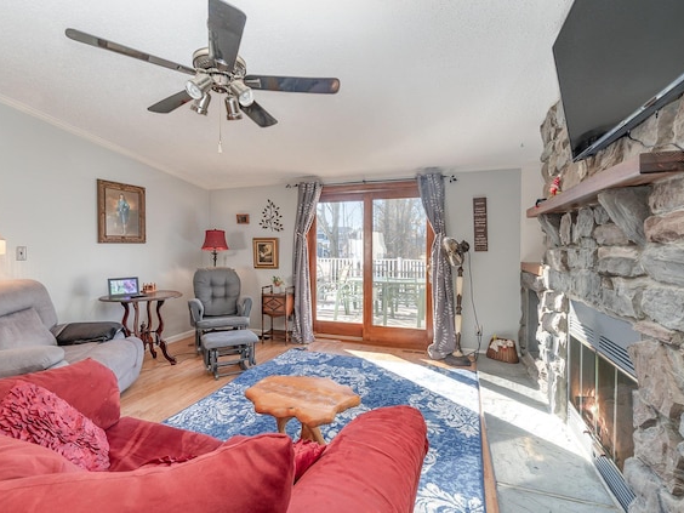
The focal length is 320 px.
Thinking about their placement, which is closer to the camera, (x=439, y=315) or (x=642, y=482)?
(x=642, y=482)

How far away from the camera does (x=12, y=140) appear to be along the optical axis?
114 inches

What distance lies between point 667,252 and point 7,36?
358 cm

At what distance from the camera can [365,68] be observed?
2072 millimetres

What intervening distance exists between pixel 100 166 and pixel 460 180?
4.13 m

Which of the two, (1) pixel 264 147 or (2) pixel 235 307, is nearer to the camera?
(1) pixel 264 147

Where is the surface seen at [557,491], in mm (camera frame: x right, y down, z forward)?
(1106, 1209, 1658)

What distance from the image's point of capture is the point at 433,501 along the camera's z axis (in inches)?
63.1

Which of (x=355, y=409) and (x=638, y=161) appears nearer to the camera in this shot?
(x=638, y=161)

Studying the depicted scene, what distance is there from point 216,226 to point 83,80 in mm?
2787

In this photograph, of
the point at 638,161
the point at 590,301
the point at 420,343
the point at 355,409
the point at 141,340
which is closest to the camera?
the point at 638,161

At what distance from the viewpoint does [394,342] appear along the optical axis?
4251 mm

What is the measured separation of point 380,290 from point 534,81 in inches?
112

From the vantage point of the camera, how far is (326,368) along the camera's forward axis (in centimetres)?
339

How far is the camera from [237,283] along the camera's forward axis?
4235 mm

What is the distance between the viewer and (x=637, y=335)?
137 cm

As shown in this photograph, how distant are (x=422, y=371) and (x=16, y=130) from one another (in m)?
4.43

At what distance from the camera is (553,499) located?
5.29 feet

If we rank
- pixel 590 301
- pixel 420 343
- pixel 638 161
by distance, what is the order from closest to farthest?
pixel 638 161
pixel 590 301
pixel 420 343

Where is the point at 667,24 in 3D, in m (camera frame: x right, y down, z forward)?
(0.93, -0.66, 0.92)

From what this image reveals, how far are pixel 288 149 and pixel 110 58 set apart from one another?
5.34 ft

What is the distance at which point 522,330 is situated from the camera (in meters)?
3.60

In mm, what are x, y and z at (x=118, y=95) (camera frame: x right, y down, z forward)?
(-1794, -1292, 2601)
